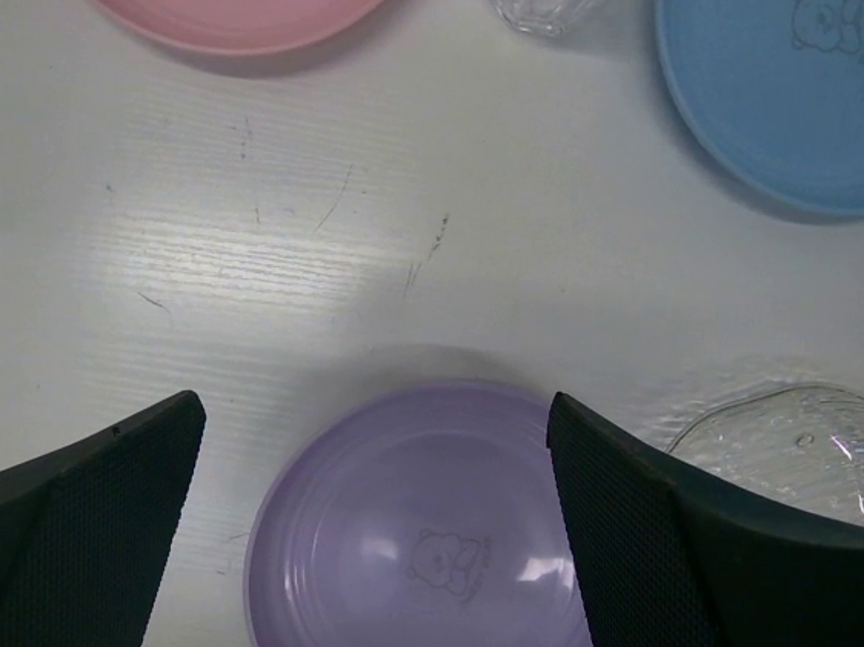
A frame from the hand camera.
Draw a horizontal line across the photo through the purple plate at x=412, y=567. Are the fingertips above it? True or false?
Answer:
True.
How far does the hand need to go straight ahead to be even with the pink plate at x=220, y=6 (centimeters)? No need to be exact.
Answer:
22 cm.
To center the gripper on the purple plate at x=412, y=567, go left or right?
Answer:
Right.
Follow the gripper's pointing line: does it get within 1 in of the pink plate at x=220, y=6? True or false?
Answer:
False.
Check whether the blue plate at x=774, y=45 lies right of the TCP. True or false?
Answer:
True.
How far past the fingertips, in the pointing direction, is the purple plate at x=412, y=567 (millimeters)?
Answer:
21 mm.
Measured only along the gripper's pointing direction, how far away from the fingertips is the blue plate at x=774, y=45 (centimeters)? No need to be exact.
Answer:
23 cm.
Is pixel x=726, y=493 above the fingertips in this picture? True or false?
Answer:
False.
